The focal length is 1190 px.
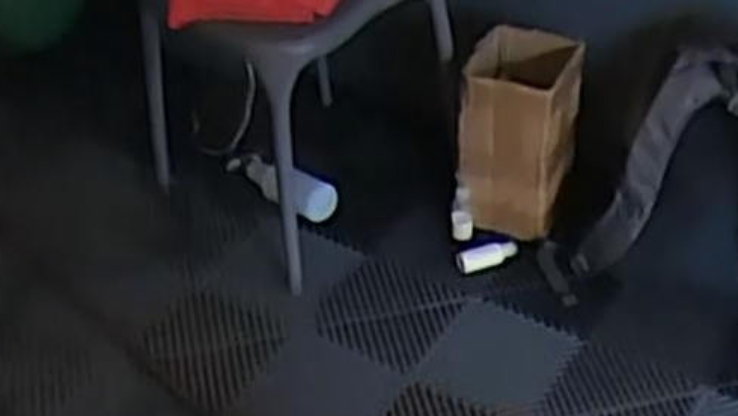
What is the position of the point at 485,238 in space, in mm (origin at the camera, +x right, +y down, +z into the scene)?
(190, 50, 1936)

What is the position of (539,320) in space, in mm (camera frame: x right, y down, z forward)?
(262, 172, 1820)

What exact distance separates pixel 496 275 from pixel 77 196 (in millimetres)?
684

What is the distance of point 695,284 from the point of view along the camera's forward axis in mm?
1757

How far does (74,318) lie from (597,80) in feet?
2.814

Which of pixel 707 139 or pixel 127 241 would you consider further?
pixel 127 241

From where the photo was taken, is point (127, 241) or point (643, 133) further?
point (127, 241)

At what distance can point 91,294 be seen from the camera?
6.169ft

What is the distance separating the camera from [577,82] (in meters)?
1.750

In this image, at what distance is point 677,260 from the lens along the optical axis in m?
1.764

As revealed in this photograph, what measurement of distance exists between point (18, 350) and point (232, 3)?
595 millimetres

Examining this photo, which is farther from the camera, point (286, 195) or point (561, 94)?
point (286, 195)

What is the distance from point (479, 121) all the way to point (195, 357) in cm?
55.9

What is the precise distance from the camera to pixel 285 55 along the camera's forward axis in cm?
170.5

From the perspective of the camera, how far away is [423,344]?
1.832 meters

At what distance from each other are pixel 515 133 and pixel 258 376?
1.759ft

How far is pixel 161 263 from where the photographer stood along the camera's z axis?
1.860 metres

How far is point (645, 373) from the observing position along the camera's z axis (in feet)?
5.647

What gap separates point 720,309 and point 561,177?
31.7 cm

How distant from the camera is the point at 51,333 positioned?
6.017ft

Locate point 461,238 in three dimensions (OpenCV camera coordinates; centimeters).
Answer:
(15.4, 5.1, 197.6)
